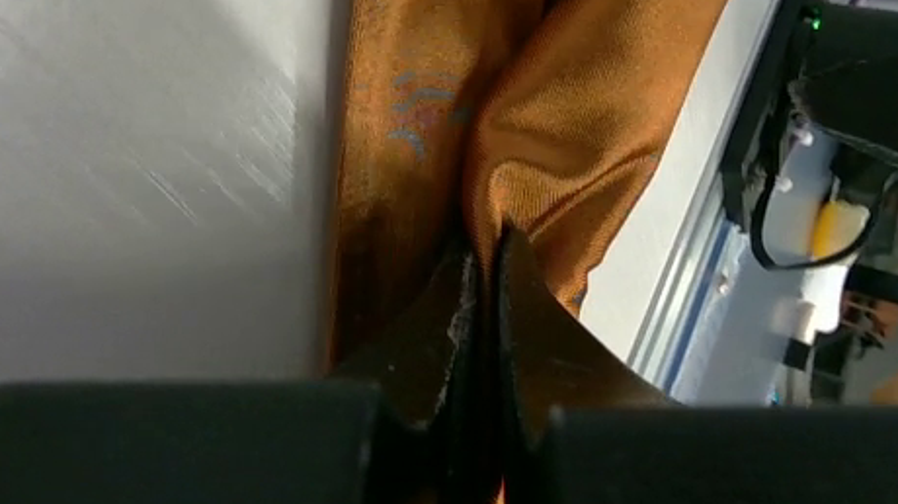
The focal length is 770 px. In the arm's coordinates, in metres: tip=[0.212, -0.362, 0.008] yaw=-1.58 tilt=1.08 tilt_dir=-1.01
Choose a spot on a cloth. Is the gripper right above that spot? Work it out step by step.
Cloth: pixel (524, 51)
Going straight down, the gripper lands at: (457, 230)
Gap right in the image ≈ 0.016 m
Gap up in the image ≈ 0.034 m
Image right, in the arm's axes = (cos(yaw), sin(yaw)) = (cos(-1.58), sin(-1.58)) = (-0.009, -1.000)
Image up, in the arm's axes = (-sin(yaw), cos(yaw)) = (1.000, -0.009)
Move = gap right * image right + gap up * image up = 0.016 * (-0.009, -1.000) + 0.034 * (1.000, -0.009) = (0.034, -0.016) m
Target = tip + move = (0.212, -0.362) + (0.034, -0.016) = (0.246, -0.378) m
Distance to move = sqrt(0.034^2 + (-0.016)^2) = 0.038 m
Lined up (within 0.02 m)? 0.038 >= 0.02, so no
